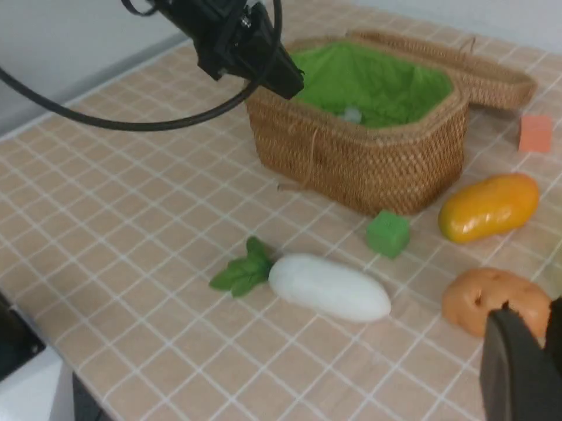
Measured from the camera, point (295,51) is 71.4cm away.
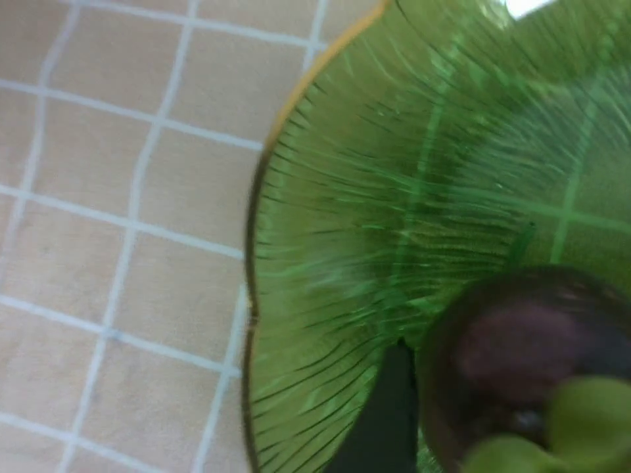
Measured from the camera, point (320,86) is 17.3cm away.
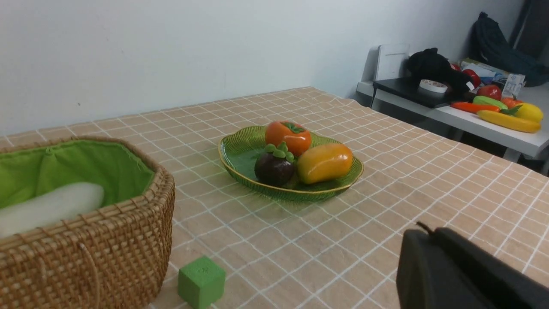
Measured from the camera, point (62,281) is 30.4cm away.
